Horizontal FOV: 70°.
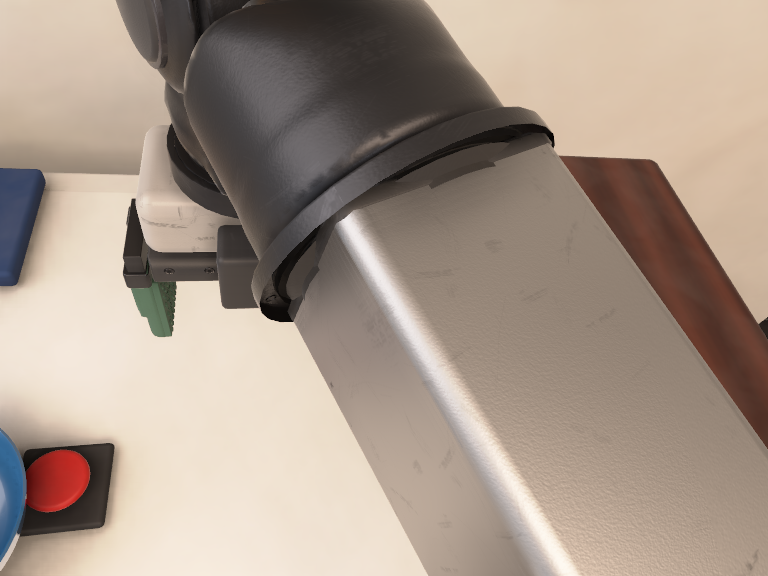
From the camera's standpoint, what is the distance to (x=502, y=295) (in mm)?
115

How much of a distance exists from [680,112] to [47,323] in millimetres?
890

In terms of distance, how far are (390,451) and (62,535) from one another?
14.96 inches

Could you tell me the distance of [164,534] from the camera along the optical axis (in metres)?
0.411

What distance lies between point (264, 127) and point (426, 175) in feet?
0.131

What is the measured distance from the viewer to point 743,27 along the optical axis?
2.411 ft

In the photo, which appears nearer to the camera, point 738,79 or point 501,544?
point 501,544

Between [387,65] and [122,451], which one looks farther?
[122,451]

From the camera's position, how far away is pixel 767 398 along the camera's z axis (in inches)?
16.67

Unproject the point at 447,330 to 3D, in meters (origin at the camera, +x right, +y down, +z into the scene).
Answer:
(0.012, 0.008, 0.108)

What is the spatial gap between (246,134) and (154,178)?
112 millimetres

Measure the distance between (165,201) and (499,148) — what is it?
0.147 metres

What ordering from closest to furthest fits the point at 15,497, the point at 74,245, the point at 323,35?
the point at 323,35 → the point at 15,497 → the point at 74,245

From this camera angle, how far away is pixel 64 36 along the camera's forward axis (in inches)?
24.07

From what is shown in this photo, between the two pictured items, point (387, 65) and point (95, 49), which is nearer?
point (387, 65)

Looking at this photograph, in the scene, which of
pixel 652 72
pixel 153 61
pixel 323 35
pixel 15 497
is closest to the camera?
pixel 323 35

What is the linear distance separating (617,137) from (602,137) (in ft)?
0.086

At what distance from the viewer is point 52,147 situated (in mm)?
726

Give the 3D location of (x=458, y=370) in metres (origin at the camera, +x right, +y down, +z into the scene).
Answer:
(0.014, 0.016, 0.105)

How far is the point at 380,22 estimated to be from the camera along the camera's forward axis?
12.9 cm

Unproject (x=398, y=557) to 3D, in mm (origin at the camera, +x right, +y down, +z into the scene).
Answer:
(11, 212, 430)

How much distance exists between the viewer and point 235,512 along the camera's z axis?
1.405 feet

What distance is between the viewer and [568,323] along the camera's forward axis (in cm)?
11.7
